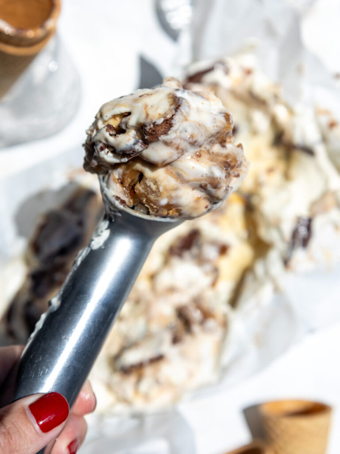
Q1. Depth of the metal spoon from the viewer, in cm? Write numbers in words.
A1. twenty-three centimetres

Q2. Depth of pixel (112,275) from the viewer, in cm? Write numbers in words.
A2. twenty-four centimetres

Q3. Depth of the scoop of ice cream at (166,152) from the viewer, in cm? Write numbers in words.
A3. twenty-one centimetres

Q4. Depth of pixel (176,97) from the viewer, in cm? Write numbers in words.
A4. twenty-one centimetres

